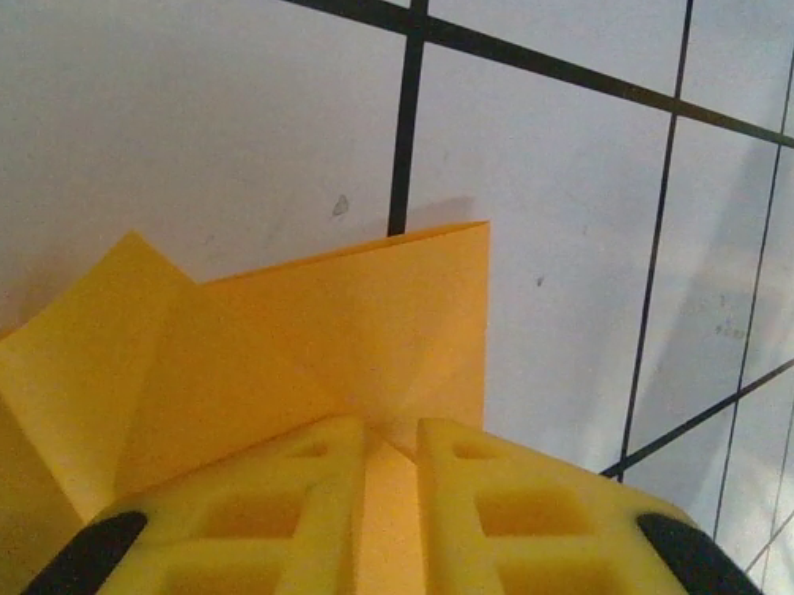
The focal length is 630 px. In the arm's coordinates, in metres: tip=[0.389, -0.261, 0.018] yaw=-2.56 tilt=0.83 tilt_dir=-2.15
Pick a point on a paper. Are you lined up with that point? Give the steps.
Paper: pixel (306, 342)
Spot straight below the gripper: (376, 440)
Gap right in the picture ≈ -0.013 m
Gap up in the picture ≈ 0.018 m
Picture right, in the arm's axes = (cos(yaw), sin(yaw)) = (cos(-2.56), sin(-2.56)) = (-0.836, -0.549)
Picture up, in the arm's axes = (-sin(yaw), cos(yaw)) = (0.549, -0.836)
Move = gap right * picture right + gap up * picture up = -0.013 * (-0.836, -0.549) + 0.018 * (0.549, -0.836) = (0.021, -0.008) m
New position = tip + move = (0.389, -0.261) + (0.021, -0.008) = (0.410, -0.269) m
Length of the move = sqrt(0.021^2 + (-0.008)^2) = 0.022 m
Lined up (within 0.02 m)? 0.022 >= 0.02, so no
